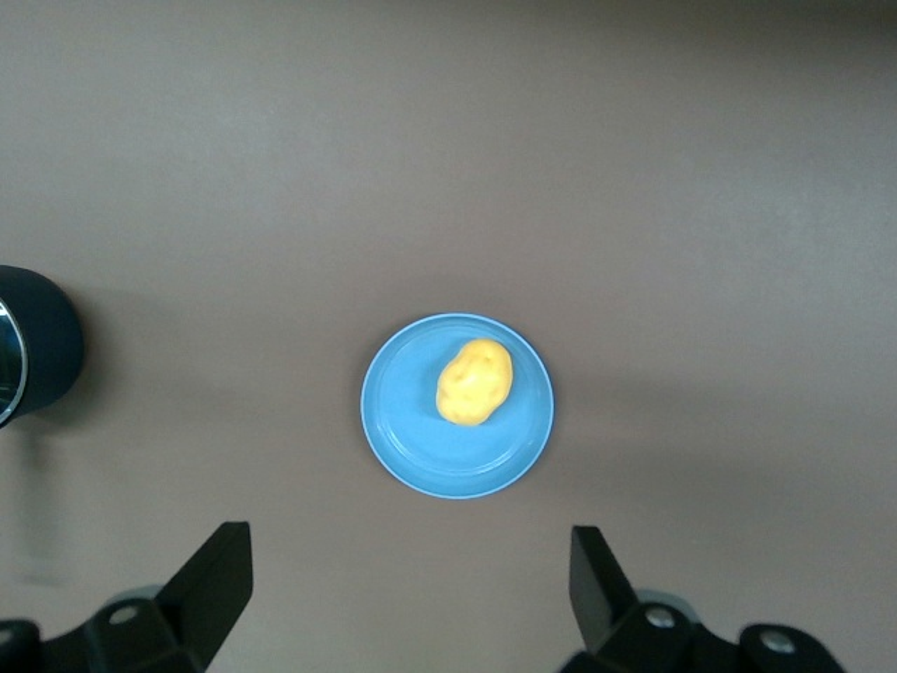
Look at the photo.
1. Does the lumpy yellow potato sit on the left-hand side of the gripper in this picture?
No.
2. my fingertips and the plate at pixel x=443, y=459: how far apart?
About 0.424 meters.
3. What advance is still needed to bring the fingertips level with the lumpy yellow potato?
0.361 meters more.
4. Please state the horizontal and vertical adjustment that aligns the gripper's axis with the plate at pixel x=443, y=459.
Move 0.006 meters right and 0.117 meters down.
